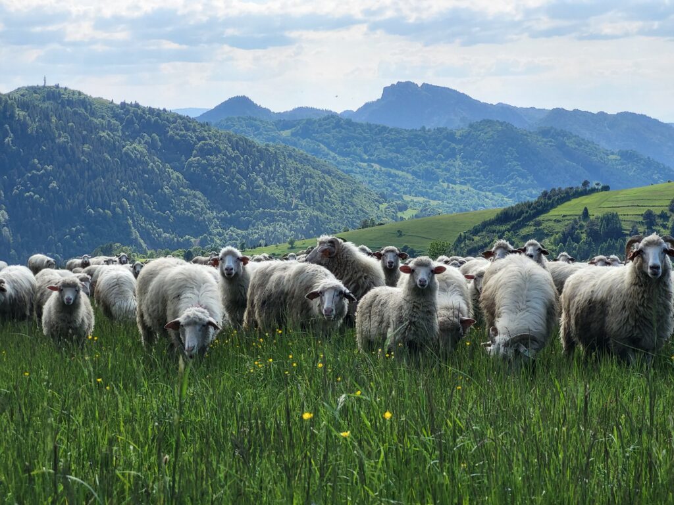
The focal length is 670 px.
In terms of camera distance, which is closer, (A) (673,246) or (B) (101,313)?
(A) (673,246)

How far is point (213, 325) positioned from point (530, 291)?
4077mm

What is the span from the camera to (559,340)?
9.59 meters

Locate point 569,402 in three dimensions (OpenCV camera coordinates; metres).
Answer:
(1.61, 1.04, 4.67)

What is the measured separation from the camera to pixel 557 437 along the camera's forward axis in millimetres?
3416

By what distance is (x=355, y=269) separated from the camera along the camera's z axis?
39.6ft

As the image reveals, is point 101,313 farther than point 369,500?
Yes

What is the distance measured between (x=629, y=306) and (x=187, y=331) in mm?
5268

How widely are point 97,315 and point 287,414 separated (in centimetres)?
1340

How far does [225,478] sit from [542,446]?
63.4 inches

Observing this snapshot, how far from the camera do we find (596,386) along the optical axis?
18.0ft

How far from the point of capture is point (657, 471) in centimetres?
310

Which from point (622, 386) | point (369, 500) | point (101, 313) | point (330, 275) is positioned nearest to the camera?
point (369, 500)

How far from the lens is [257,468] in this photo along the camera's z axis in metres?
3.26

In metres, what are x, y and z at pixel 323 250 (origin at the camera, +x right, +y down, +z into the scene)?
(-0.24, -0.03, 12.12)

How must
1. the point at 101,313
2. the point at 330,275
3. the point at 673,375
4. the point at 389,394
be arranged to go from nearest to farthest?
the point at 389,394 → the point at 673,375 → the point at 330,275 → the point at 101,313

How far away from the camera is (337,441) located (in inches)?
143

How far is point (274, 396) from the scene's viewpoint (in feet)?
17.8

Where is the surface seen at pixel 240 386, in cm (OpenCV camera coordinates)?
(-80, 111, 558)

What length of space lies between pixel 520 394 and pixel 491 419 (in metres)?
0.99

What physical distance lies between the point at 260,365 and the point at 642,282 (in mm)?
4562

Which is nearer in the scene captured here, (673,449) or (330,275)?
(673,449)

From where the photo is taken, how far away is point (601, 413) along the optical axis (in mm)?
4023
